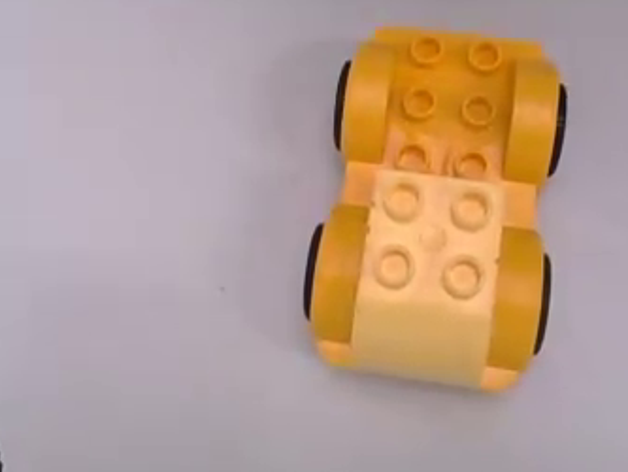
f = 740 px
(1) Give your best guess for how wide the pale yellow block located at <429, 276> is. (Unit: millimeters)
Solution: ~31 millimeters
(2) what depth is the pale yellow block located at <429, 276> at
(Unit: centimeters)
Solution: ~17.0 centimeters
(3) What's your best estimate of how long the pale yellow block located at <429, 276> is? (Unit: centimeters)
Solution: ~4.7 centimeters
